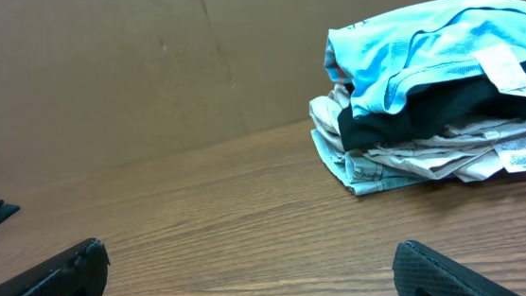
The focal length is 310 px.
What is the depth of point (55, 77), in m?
0.62
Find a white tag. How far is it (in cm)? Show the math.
Position in the image: (495, 58)
Endpoints: (489, 47), (521, 96)
Size in the image = √((521 - 489)² + (96 - 47)²) = 59 px
True size ≈ 5.4 cm
Depth = focal length · true size / size in the image = 310 · 5.4 / 59 = 28.4 cm
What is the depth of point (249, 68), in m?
0.58
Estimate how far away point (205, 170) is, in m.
0.57
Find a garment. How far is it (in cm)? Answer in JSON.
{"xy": [405, 50], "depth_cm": 31.4}
